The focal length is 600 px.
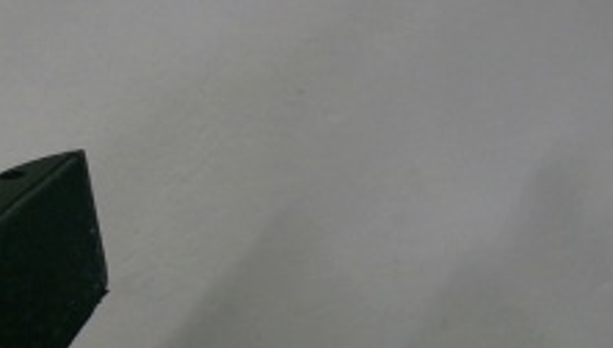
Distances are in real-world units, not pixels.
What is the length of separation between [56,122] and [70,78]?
0.042 ft

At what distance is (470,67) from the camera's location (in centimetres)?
14.2

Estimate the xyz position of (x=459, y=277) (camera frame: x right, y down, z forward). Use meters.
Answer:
(0.031, 0.021, 0.120)

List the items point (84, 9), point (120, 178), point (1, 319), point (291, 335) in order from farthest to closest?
point (84, 9)
point (120, 178)
point (291, 335)
point (1, 319)

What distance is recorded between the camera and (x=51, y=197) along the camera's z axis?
74 mm

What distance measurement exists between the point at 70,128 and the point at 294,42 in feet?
0.190

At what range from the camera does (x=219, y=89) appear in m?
0.148

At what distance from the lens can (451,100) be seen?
0.139 m

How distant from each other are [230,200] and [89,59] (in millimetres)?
56

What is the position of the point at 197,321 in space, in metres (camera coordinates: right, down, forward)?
(-0.022, 0.030, 0.123)

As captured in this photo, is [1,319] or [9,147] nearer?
[1,319]

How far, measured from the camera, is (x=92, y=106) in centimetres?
15.0

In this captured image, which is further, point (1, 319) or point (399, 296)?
point (399, 296)

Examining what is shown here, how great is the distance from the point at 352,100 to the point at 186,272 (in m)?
0.054

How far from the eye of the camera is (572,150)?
13.0 centimetres

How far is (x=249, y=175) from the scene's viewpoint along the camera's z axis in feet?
0.448

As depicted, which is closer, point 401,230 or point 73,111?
point 401,230

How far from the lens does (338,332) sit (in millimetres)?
119

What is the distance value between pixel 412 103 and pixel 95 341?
0.086 m

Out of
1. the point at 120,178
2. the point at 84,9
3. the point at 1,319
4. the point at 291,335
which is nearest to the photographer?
the point at 1,319

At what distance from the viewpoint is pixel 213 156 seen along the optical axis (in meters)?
0.140

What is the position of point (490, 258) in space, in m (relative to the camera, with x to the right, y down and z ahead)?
(0.038, 0.017, 0.121)

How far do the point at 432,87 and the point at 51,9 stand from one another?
0.104 m
